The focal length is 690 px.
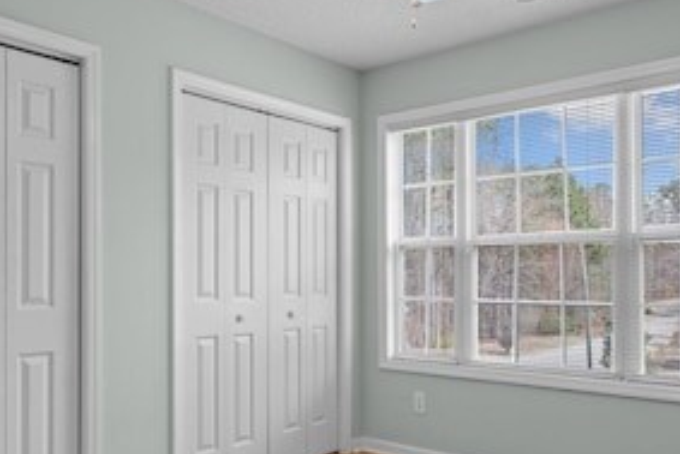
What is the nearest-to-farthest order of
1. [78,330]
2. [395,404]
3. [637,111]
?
[78,330] < [637,111] < [395,404]

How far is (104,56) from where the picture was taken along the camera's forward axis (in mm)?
3275

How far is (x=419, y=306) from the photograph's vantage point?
178 inches

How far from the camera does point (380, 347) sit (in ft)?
15.0

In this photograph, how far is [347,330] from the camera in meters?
4.53

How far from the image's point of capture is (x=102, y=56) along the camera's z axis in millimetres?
3261

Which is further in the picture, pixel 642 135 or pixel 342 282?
pixel 342 282

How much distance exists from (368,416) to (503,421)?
1018 mm

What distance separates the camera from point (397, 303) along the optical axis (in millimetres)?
4596

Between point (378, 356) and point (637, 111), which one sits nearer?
point (637, 111)

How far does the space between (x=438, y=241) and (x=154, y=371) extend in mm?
1967

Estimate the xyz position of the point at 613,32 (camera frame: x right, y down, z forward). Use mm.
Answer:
(1428, -1000, 3680)

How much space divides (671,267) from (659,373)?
1.79 feet

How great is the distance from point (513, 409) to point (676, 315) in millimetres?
1027

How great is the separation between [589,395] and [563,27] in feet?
6.57

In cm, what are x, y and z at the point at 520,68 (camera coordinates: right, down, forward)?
(103, -89, 403)

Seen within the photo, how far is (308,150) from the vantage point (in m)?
4.43

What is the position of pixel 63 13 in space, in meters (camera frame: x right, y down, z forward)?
(-1.22, -0.93, 3.13)

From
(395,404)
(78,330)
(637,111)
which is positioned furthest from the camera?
(395,404)

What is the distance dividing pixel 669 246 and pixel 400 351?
1807mm

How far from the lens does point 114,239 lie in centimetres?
324

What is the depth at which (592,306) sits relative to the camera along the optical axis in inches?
146
